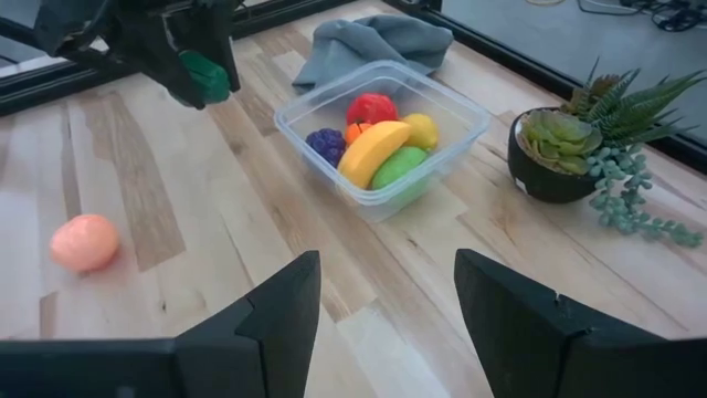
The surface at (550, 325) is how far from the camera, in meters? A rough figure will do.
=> 0.06
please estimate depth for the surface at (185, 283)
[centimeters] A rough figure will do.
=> 33
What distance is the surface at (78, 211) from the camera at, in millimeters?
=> 400
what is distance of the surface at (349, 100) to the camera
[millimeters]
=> 428
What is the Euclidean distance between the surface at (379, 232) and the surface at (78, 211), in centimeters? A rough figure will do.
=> 34
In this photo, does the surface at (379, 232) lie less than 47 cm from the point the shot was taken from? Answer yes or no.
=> Yes.
